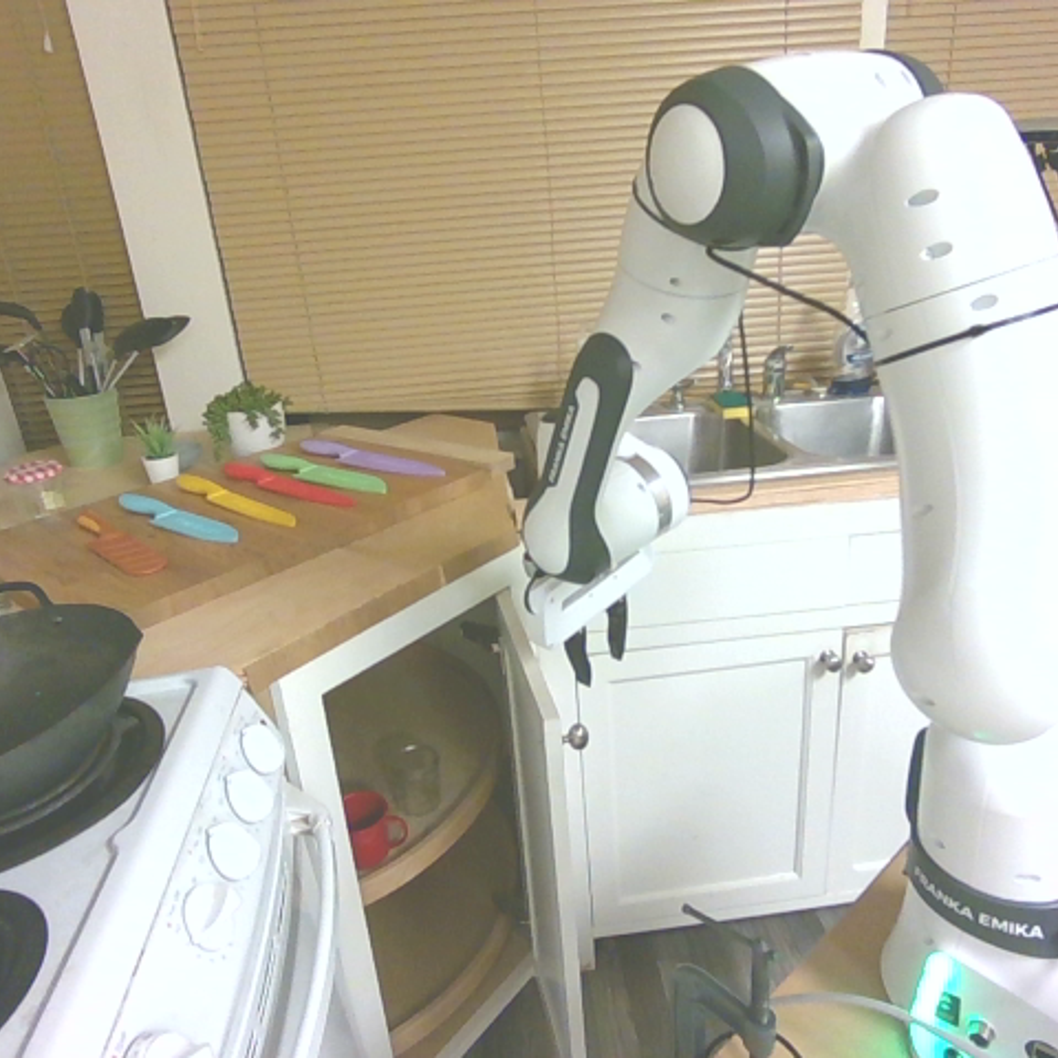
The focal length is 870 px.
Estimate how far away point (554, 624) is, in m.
0.970
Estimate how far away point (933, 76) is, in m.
0.565
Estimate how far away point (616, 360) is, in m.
0.706
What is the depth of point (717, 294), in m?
0.684
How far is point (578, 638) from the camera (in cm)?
102.0
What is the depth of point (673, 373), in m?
0.718
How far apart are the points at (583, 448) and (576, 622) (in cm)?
29.9
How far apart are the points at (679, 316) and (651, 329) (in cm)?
2.5
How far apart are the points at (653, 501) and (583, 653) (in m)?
0.265
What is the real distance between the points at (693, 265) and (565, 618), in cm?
44.8
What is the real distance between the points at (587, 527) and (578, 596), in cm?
21.3
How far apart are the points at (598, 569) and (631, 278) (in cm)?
26.8
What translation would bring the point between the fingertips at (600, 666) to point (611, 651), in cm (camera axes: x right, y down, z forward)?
1.5, -1.7, 1.3
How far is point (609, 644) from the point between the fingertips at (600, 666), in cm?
3.1
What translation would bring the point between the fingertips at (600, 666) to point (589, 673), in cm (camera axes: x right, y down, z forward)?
-1.6, 0.3, -3.4
